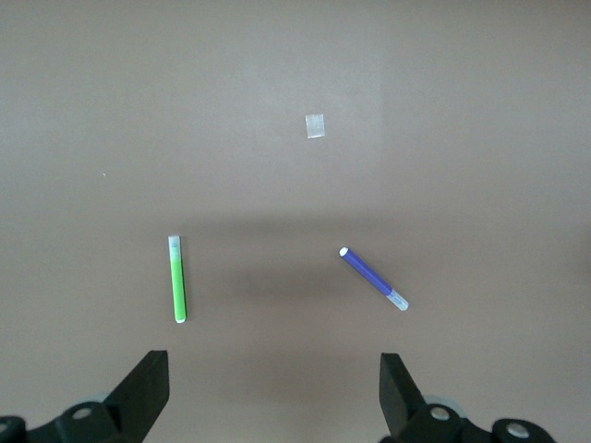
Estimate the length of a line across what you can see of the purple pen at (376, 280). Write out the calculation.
Physical span ≈ 13.7 cm
Endpoints: (340, 248), (407, 308)
Span in the image = √((407 - 340)² + (308 - 248)²) = 90 px
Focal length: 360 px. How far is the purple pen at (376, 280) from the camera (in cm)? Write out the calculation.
Distance from the camera = focal length × physical span / span in the image = 360 × 13.7 / 90 = 54.8 cm
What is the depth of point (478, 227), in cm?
51.1
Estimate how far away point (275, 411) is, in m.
0.57
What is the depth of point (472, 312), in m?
0.54
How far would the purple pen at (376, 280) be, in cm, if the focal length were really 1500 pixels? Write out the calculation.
Distance from the camera = focal length × physical span / span in the image = 1500 × 13.7 / 90 = 228.3 cm
